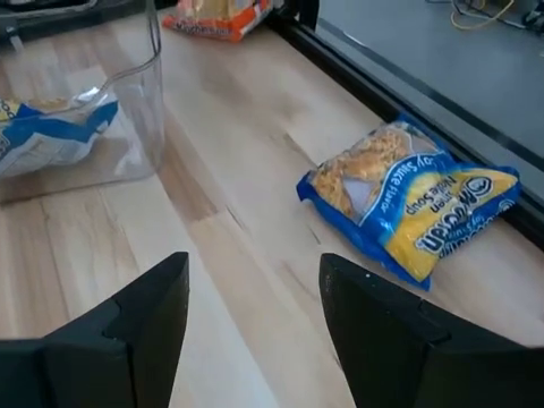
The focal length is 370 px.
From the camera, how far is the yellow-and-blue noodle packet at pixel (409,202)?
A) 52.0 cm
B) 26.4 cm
B
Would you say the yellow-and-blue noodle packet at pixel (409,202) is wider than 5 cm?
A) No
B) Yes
B
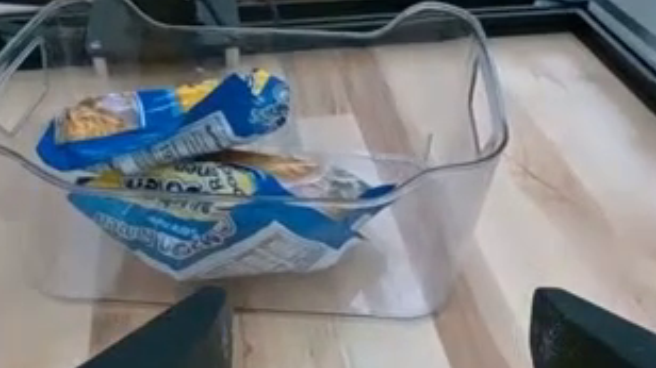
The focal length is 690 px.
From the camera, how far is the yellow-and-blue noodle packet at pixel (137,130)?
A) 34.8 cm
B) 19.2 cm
A
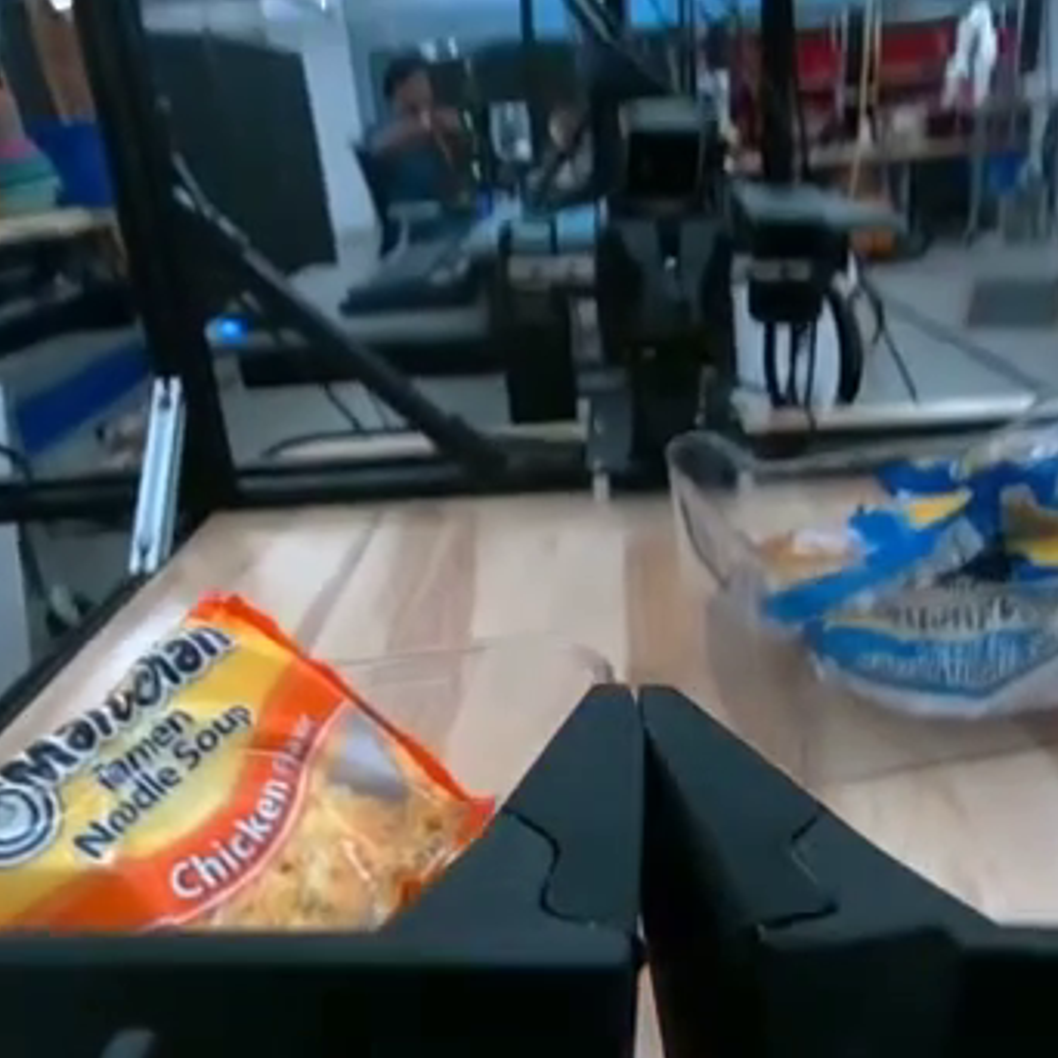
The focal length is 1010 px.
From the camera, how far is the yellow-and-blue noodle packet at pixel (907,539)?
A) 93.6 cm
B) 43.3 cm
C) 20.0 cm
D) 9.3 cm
B
